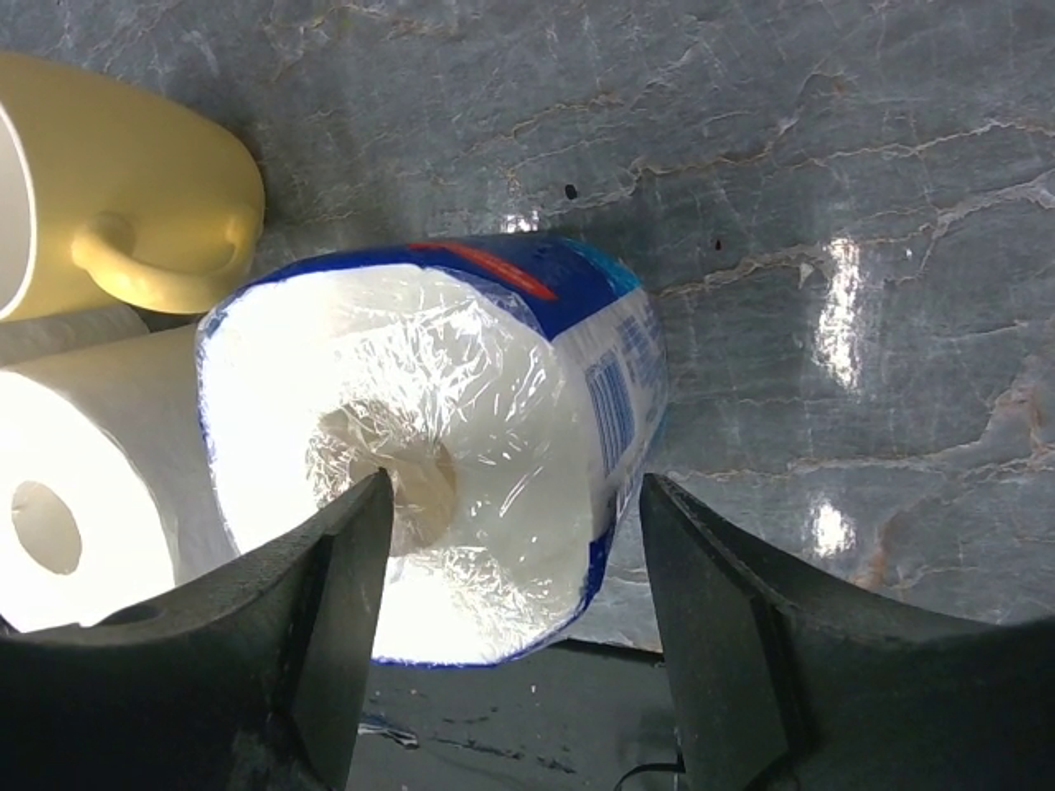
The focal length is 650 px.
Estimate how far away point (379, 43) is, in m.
0.235
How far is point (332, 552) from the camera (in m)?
0.102
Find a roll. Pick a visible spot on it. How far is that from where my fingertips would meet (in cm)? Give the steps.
Where the fingertips would meet: at (516, 486), depth ~ 14.9 cm
Roll: at (485, 369), depth ~ 13.1 cm
Forward = object depth - fingertip depth = 13.1 - 14.9 = -1.8 cm
Right of the fingertips ~ -0.6 cm
Down from the fingertips ~ -2.6 cm
Distance = sqrt(forward**2 + right**2 + down**2) = sqrt((-1.8)**2 + (-0.6)**2 + (-2.6)**2) = 3.2 cm
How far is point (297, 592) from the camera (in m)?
0.087
